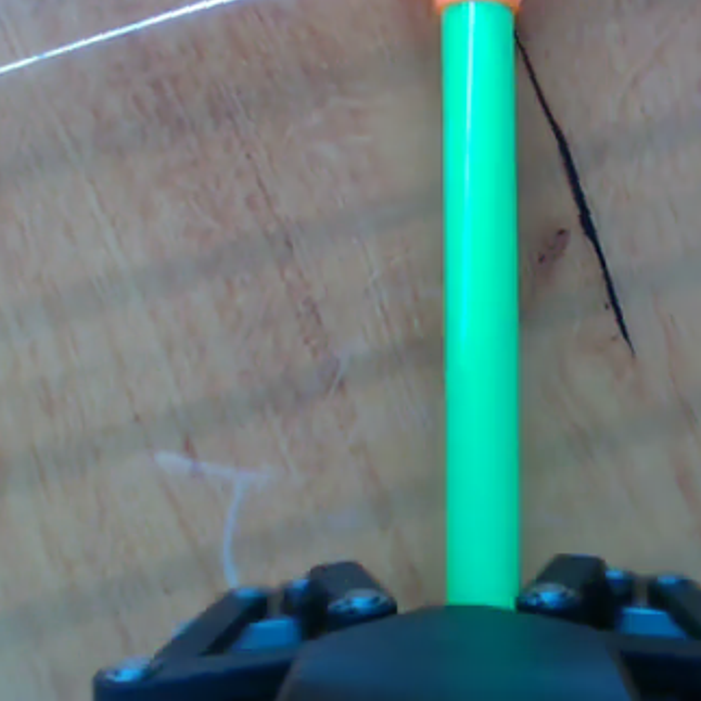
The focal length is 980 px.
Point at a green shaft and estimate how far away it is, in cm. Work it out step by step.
Pixel: (478, 20)
Edge pixels: (446, 305), (518, 304)
Size in pixels = √((518 - 446)² + (305 - 304)²) = 72 px
True size ≈ 1.9 cm
Depth = focal length · true size / size in pixels = 980 · 1.9 / 72 = 25.9 cm
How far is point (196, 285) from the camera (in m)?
0.273
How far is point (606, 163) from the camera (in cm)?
28.3
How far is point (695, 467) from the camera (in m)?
0.286
